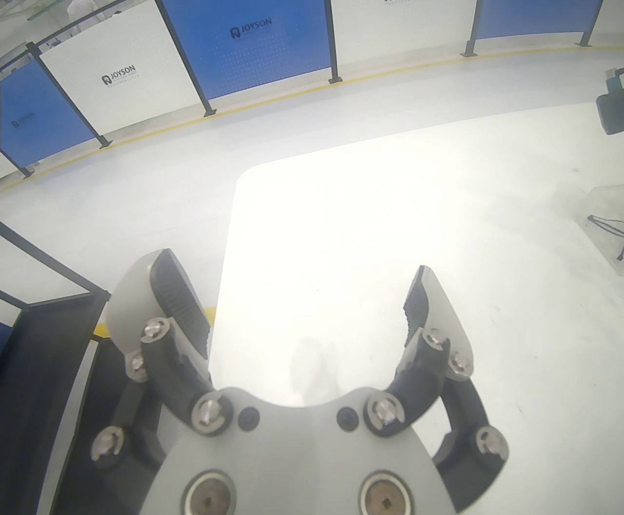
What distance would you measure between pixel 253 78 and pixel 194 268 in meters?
2.18

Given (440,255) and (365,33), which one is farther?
(365,33)

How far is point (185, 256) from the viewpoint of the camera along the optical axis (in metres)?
1.36

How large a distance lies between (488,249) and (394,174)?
0.18 m

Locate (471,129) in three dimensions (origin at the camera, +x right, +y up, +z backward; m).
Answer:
(0.299, 0.228, -0.399)

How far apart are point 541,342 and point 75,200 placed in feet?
10.15

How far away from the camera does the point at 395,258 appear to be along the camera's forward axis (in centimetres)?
28.4

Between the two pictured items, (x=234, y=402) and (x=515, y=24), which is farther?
(x=515, y=24)

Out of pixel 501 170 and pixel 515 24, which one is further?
pixel 515 24

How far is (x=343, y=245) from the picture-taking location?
1.021ft

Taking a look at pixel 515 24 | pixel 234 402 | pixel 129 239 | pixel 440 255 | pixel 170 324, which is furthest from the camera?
pixel 515 24

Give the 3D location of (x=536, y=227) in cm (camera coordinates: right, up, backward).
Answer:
(28.2, 3.6, -26.6)

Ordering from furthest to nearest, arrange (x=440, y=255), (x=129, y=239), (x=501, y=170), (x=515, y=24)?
(x=515, y=24), (x=129, y=239), (x=501, y=170), (x=440, y=255)

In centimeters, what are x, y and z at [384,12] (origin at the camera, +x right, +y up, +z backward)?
(75.7, 227.3, -200.0)

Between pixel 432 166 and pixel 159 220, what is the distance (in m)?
1.74

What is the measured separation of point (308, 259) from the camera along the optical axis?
1.016 ft

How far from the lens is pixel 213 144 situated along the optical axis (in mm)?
2130

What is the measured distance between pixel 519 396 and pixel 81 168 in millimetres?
3792

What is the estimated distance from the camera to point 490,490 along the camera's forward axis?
0.15m

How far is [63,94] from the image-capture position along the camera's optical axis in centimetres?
222.9

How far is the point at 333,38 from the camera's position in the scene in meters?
2.14

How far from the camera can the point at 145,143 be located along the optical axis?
250.1cm

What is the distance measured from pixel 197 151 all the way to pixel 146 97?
1066 millimetres
